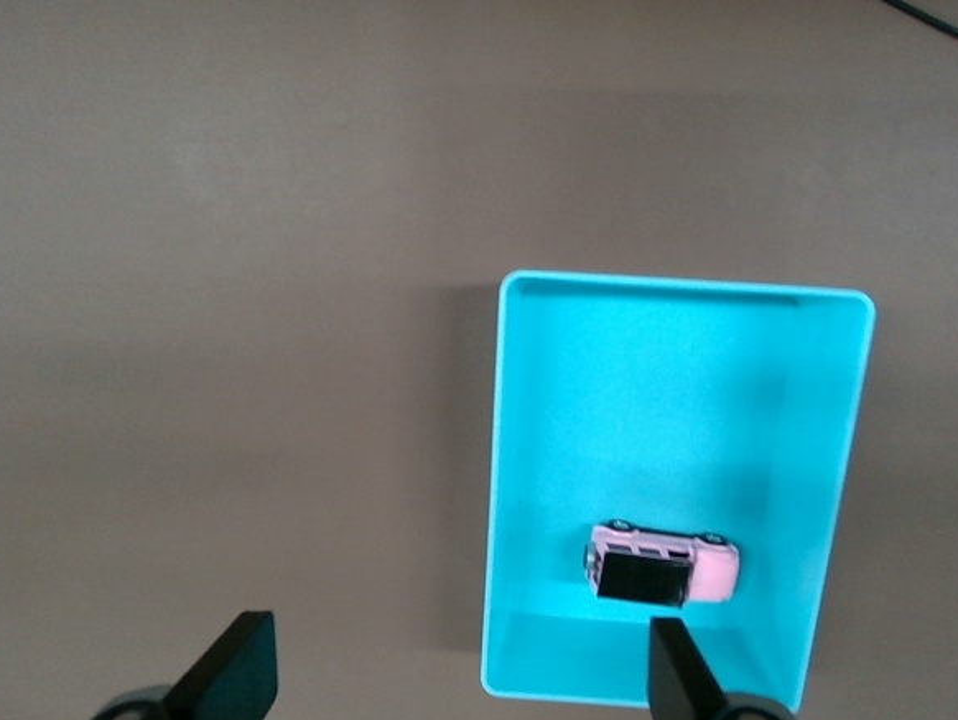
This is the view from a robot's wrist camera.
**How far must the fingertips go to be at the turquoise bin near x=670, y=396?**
0.395 metres

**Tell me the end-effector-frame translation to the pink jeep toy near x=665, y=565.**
right by 0.138 metres, then down by 0.113 metres, then forward by 0.330 metres

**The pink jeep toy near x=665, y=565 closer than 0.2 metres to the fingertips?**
no

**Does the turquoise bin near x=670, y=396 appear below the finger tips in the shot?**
no

